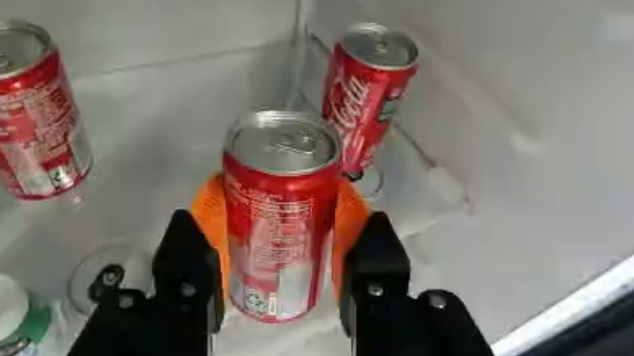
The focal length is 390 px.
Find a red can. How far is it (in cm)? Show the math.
Pixel: (373, 66)
Edges: (325, 81), (392, 112)
Size in pixels = √((392 - 325)² + (112 - 81)²) = 74 px
Real size ≈ 5.1 cm
Distance from the camera = focal length × real size / size in pixels = 390 × 5.1 / 74 = 26.9 cm
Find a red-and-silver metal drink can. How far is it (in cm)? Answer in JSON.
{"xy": [2, 75], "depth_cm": 19.2}
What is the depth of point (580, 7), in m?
0.205
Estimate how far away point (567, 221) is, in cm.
24.4
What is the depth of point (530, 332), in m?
0.293
